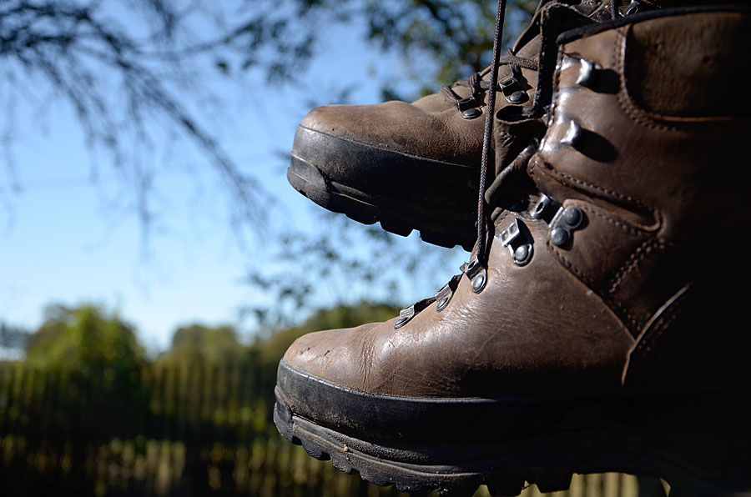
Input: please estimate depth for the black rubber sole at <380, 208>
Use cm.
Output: 52.8 centimetres
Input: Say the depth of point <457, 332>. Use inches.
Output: 17.9 inches
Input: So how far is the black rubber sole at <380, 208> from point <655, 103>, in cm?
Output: 17.0 centimetres
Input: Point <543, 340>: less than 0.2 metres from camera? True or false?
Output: false
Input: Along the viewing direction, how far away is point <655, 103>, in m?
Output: 0.405 metres
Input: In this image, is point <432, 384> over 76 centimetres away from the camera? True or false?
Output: false
